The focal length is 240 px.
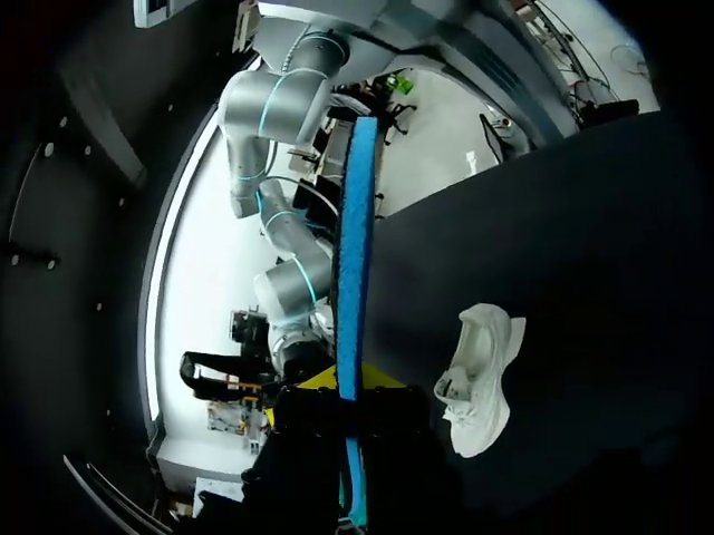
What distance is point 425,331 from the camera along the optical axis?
54.9cm

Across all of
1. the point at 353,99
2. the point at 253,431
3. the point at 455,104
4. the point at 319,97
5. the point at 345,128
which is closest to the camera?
the point at 319,97

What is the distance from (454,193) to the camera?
543 millimetres

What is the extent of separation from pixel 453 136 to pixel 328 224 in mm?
1423

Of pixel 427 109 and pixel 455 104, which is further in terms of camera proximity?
pixel 427 109

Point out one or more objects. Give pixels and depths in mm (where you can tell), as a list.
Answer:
- white shoe (482, 380): 276 mm
- insole (357, 256)

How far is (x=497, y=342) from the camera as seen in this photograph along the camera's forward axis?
0.292 meters

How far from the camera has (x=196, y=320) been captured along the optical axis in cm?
257.0

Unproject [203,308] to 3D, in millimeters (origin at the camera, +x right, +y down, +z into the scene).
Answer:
(-1985, 457, 2618)

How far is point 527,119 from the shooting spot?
47.6 centimetres

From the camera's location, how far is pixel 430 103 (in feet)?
6.661

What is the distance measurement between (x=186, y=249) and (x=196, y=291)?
59.3 centimetres

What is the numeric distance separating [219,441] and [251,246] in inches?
120.31

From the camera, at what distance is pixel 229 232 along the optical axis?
2814 mm

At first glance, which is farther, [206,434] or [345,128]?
[345,128]

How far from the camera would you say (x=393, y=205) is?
2.436 m

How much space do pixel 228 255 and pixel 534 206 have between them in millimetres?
3179

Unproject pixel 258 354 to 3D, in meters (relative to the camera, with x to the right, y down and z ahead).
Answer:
(-1.130, 0.956, 2.484)
